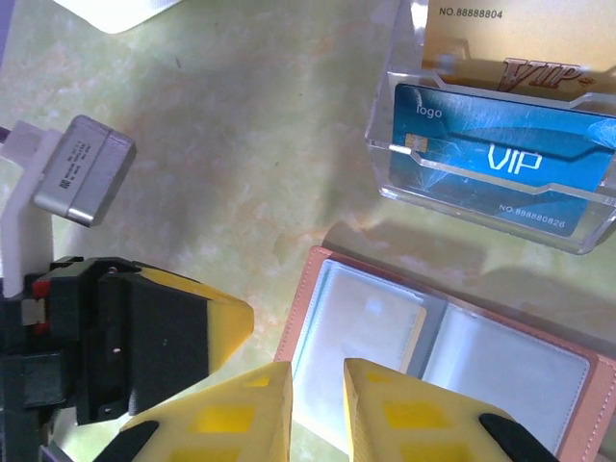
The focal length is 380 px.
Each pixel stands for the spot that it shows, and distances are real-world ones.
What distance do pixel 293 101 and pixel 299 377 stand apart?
175mm

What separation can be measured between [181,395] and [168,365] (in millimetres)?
104

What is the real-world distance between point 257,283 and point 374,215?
0.092 m

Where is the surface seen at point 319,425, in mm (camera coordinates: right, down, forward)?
(5, 110, 211)

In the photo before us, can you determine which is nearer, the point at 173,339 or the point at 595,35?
the point at 595,35

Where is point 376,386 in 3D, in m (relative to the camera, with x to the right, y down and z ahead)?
(0.013, 0.031, 0.075)

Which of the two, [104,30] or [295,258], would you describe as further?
[104,30]

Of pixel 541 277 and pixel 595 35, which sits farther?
pixel 541 277

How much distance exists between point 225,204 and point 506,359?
196 mm

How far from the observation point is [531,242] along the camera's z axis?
17.9 cm

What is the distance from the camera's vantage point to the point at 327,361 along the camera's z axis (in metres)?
0.211

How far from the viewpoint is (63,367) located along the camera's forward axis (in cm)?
12.9

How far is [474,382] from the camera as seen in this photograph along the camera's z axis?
17.6 centimetres

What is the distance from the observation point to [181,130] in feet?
0.971

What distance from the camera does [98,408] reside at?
0.502 feet

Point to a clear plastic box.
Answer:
(382, 135)

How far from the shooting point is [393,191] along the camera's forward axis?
0.213 m

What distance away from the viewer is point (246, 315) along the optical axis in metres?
0.196
